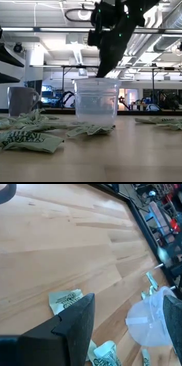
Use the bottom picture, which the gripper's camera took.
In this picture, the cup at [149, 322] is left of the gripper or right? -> My answer: right.
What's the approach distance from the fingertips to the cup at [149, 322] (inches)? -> Something like 5.6 in.
